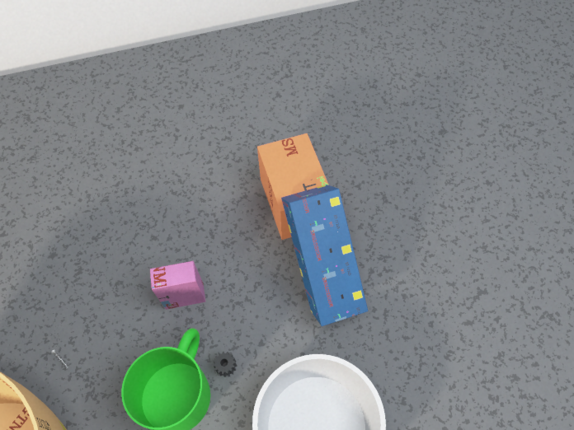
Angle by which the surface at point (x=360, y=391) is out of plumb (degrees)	11°
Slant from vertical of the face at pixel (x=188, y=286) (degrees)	1°
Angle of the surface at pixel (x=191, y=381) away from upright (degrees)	90°
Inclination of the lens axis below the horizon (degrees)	62°
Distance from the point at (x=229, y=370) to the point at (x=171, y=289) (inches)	4.0 in
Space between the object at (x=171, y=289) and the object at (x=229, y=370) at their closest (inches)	2.5 in
